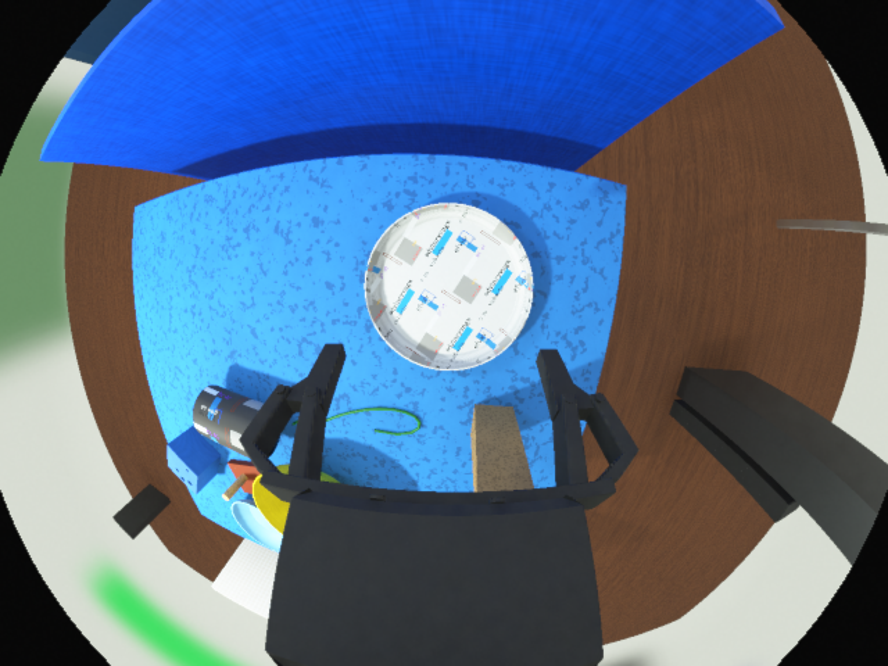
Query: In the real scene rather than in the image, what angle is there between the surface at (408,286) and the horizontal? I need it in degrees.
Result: 0
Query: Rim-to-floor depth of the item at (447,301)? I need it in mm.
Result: 14
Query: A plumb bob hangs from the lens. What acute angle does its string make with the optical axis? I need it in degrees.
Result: 15
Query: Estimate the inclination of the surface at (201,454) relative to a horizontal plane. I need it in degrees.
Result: 90
